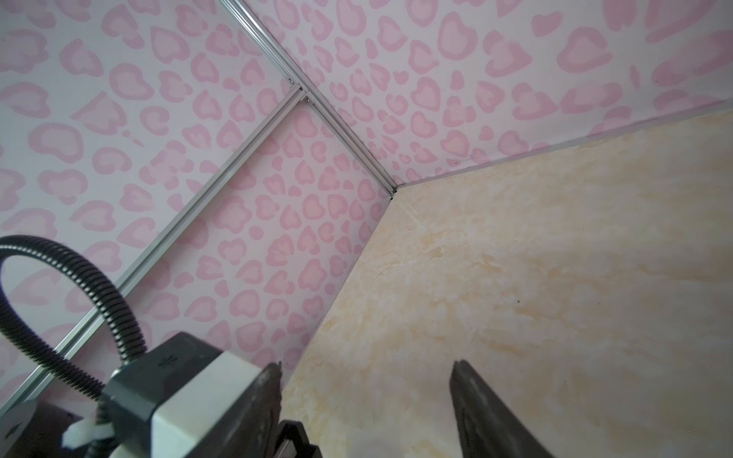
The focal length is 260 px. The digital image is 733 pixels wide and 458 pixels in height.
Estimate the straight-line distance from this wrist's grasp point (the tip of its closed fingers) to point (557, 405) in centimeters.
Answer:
28.6

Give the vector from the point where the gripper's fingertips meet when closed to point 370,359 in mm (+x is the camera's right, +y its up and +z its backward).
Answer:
(11, -174, -379)

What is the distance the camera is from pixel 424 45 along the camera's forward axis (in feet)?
1.60

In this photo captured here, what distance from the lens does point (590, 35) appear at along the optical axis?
359 millimetres

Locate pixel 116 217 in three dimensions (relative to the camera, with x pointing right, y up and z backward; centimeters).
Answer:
(-50.9, 2.5, -52.5)

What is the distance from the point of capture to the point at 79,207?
49.5 centimetres

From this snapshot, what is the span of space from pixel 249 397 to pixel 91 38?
776 mm

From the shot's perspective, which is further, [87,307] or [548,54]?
[87,307]

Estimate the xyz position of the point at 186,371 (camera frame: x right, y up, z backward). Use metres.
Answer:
(-0.066, -0.049, -0.094)

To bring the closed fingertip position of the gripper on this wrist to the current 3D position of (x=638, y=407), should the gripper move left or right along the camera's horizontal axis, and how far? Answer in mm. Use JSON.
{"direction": "right", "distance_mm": 242}

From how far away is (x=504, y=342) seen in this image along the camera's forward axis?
333 millimetres

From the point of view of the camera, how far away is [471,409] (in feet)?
0.24

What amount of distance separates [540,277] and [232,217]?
25.49 inches

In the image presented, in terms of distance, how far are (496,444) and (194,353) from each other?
0.351 feet

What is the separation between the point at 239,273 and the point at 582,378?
666 mm

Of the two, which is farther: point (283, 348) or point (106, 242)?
point (283, 348)

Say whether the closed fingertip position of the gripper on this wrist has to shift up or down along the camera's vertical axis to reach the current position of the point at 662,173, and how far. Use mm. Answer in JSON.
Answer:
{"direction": "up", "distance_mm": 118}

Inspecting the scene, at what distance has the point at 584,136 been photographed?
0.46 metres

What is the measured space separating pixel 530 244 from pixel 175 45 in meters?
0.82

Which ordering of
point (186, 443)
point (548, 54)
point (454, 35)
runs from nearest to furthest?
point (186, 443)
point (548, 54)
point (454, 35)

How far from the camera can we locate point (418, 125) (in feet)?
2.10

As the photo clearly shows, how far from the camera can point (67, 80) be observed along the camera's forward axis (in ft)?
1.60

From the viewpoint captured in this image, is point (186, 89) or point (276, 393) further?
point (186, 89)

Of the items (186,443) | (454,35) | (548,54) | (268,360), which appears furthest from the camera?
(268,360)

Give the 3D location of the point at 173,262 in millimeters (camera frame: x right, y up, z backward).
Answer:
(-432, -67, -577)

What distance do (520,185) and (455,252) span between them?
6.46 inches

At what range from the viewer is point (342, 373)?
0.50 m
